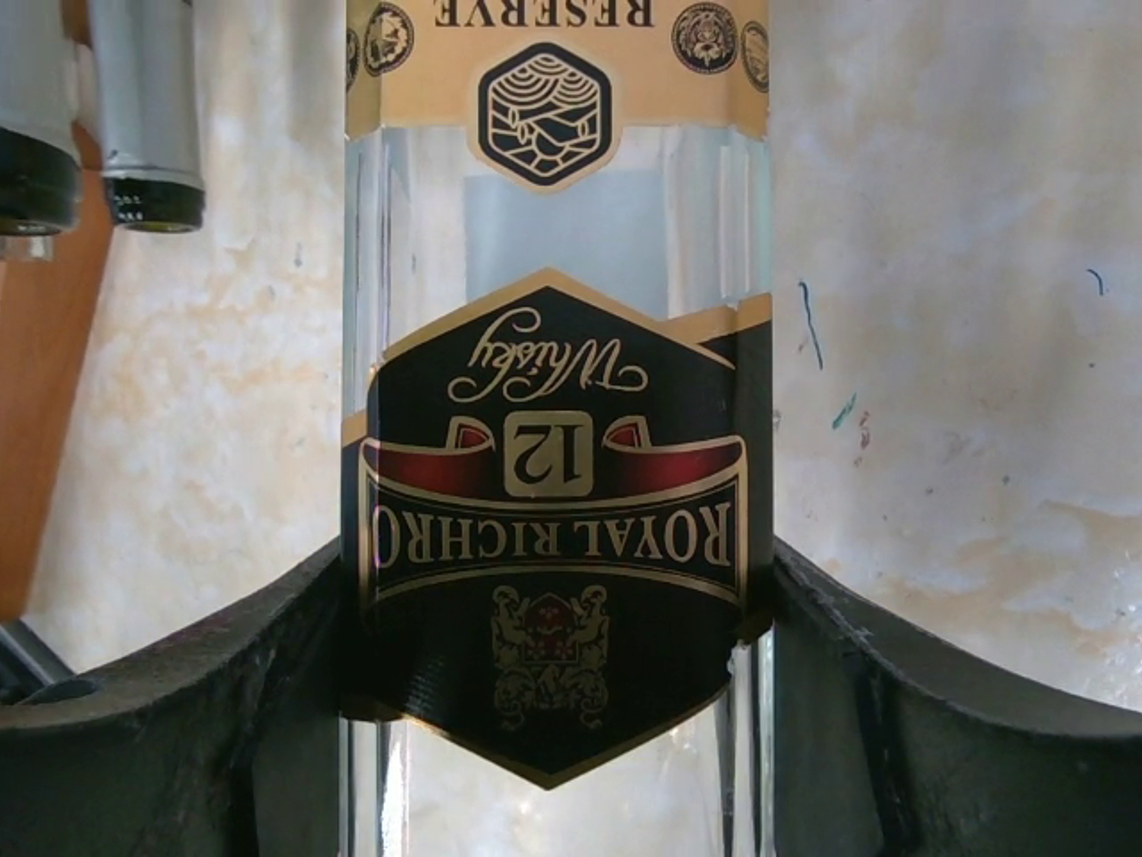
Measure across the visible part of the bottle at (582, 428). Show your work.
True size ≈ 6.0 cm
Edge pixels: (343, 428), (771, 428)
Apparent size = 771 - 343 = 428 px
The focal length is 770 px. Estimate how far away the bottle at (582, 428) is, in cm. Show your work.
Depth = focal length * true size / apparent size = 770 * 6.0 / 428 = 10.8 cm
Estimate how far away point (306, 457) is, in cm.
34.5
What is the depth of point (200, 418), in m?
0.391
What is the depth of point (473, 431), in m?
0.104
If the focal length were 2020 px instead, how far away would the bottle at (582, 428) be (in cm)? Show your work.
Depth = focal length * true size / apparent size = 2020 * 6.0 / 428 = 28.3 cm
